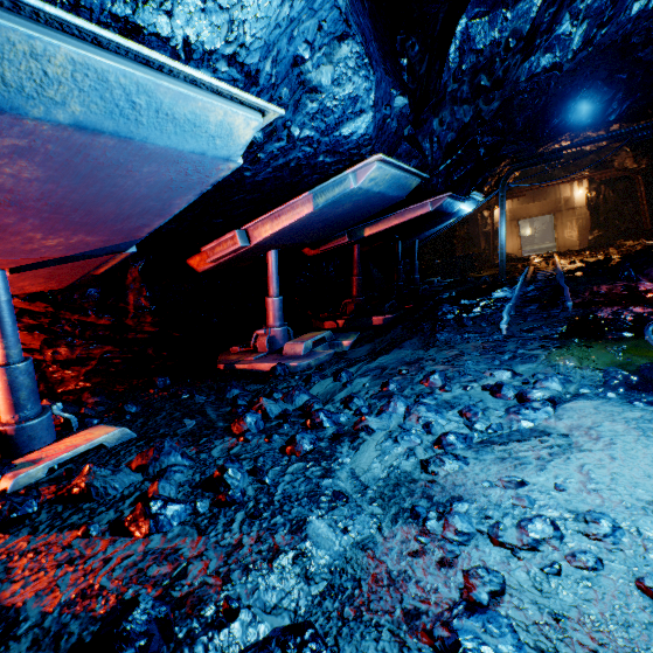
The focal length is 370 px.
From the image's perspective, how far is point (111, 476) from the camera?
222cm

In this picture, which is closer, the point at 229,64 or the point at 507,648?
the point at 507,648

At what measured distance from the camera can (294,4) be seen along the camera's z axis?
186 centimetres

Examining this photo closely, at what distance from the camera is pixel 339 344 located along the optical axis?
5577 millimetres

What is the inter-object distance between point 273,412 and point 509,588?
2.28m

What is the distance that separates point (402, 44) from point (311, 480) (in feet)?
18.3

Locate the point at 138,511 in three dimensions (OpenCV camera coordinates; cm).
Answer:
(-92, 90, 183)

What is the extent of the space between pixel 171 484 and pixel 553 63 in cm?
579

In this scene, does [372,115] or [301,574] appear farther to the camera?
[372,115]

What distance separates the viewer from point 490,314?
22.1ft

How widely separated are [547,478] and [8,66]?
9.29ft

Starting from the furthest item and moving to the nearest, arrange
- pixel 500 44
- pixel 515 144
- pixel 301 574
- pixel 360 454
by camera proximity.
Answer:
pixel 515 144
pixel 500 44
pixel 360 454
pixel 301 574

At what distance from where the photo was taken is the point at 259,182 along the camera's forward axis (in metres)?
3.59

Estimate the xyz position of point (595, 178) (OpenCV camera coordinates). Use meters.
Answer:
(12.99, -7.20, 18.25)

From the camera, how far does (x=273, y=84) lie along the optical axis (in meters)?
2.30

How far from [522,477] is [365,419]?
1154 mm

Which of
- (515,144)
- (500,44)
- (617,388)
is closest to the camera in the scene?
(617,388)

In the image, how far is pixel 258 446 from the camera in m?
2.70

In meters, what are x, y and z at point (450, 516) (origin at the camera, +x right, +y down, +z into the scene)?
(0.55, 0.84, 1.69)

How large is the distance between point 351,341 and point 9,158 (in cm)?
438

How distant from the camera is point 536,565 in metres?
1.42

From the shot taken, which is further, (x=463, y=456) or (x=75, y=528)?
(x=463, y=456)

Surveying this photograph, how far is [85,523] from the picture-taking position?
73.1 inches
